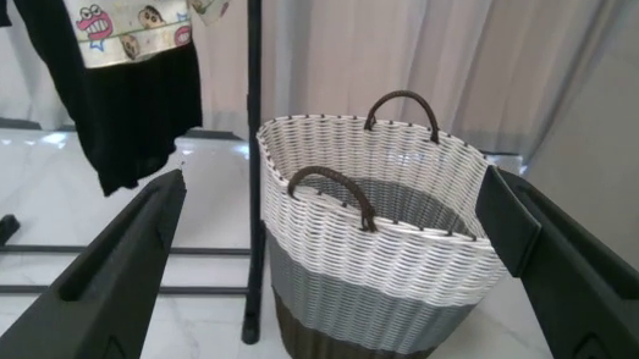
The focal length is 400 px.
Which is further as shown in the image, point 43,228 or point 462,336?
point 43,228

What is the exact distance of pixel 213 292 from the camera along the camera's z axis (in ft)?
3.198

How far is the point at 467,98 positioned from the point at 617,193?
0.668 meters

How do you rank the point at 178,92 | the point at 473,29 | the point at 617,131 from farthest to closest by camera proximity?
the point at 473,29 → the point at 617,131 → the point at 178,92

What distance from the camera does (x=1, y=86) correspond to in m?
1.524

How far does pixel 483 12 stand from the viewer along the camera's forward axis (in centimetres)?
140.4

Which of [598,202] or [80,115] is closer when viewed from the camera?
[80,115]

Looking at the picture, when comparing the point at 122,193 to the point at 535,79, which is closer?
the point at 122,193

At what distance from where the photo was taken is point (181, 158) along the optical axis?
1514 mm

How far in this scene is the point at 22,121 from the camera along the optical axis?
1577 mm

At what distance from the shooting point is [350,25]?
1.469m

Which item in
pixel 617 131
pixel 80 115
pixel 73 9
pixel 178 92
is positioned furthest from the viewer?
pixel 617 131

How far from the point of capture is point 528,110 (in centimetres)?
165.6

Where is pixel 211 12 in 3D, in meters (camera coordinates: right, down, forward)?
(-0.208, -0.322, 0.765)

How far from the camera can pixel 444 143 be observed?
2.571 feet

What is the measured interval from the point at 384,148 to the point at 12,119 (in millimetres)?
1591

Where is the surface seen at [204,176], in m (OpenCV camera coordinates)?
(-0.416, -0.011, 1.425)

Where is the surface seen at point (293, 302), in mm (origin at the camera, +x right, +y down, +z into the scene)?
(-48, 229, 735)

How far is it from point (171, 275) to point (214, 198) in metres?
0.361

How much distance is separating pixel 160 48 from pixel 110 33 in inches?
4.38

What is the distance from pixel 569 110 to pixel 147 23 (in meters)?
1.241

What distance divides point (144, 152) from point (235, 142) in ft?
2.756

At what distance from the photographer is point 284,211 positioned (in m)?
0.653
